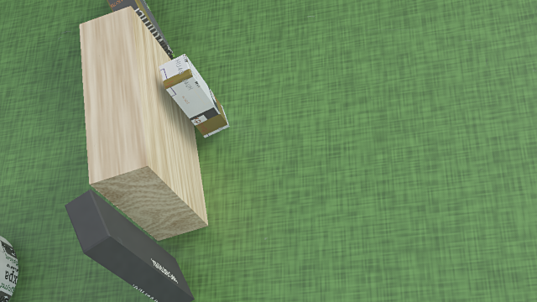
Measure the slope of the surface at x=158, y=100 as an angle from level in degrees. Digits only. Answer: 90
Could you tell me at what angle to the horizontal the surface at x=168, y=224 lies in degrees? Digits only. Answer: 90
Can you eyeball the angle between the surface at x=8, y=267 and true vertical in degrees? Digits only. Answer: 0
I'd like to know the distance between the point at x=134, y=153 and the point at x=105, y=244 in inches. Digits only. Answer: 2
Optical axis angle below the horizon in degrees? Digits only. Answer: 58
